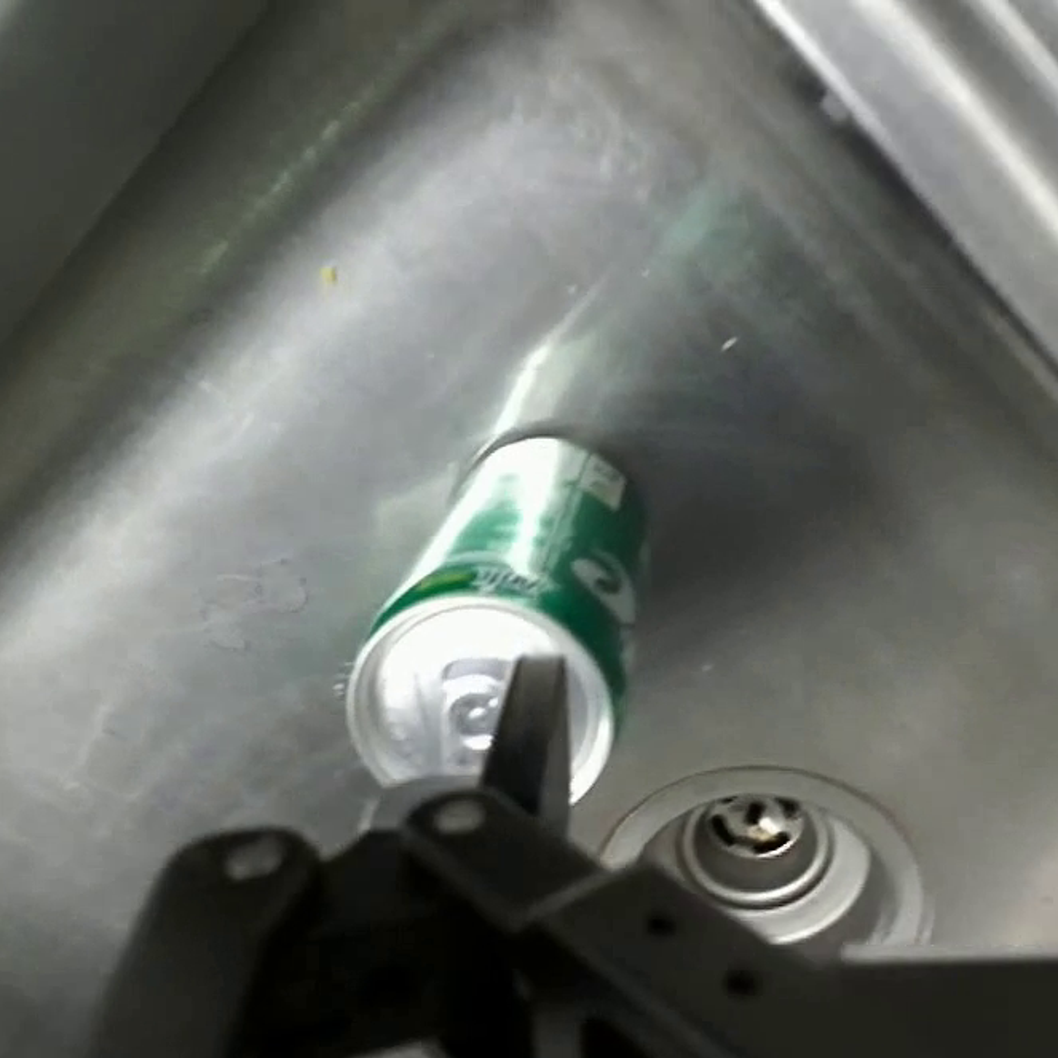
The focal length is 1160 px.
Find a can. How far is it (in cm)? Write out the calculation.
Pixel: (519, 588)
Edge pixels: (390, 598), (632, 631)
Size in the image = √((632 - 390)² + (631 - 598)²) = 244 px
Real size ≈ 5.1 cm
Distance = focal length · real size / size in the image = 1160 · 5.1 / 244 = 24.2 cm
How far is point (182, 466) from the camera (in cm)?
32.6
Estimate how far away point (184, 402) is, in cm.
31.8
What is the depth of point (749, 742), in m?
0.364
